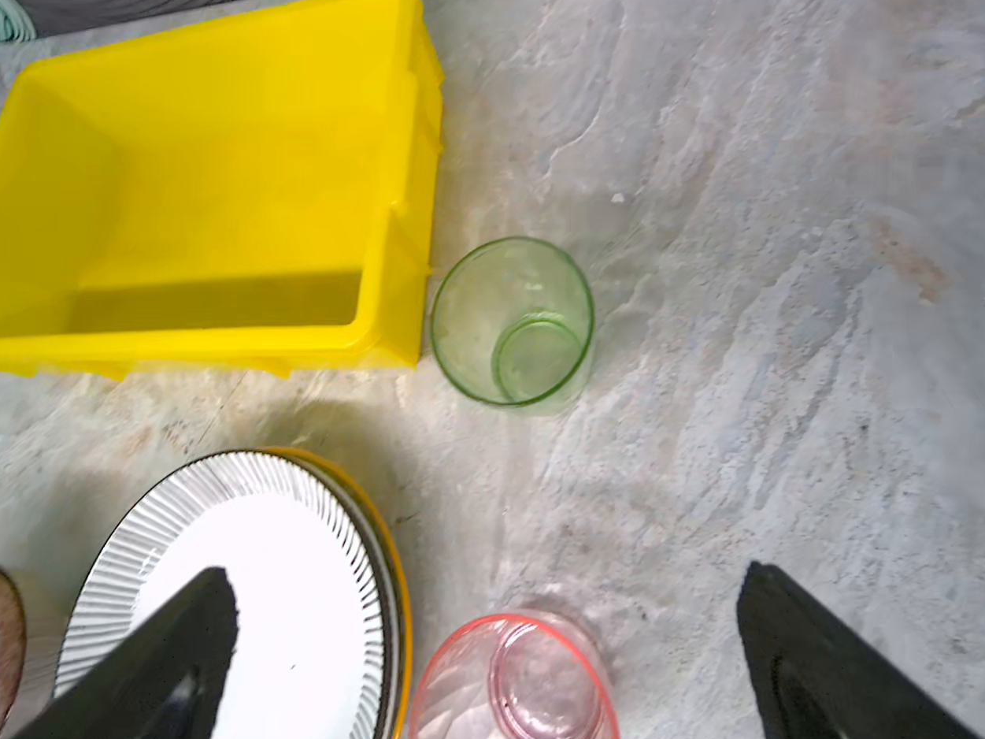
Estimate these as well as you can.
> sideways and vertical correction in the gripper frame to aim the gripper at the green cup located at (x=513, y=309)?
Right by 2.2 cm / down by 7.2 cm.
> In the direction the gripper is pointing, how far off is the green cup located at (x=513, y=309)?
23.5 cm.
